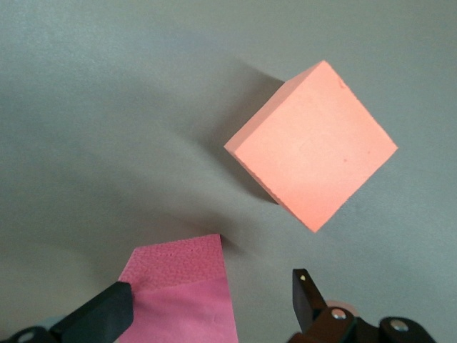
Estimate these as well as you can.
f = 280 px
**Question:** Which side of the frame, right or left, would you cut away to lose the pink block @ (176,279) while keeping the orange block @ (313,144)?
**Answer:** left

**Question:** Of the orange block @ (313,144) or the pink block @ (176,279), which one would someone be wrong to call the one on the right in this photo?
**Answer:** the pink block

**Question:** If the photo were a map with north at the top, would the pink block @ (176,279) be south of the orange block @ (313,144)?
**Answer:** yes

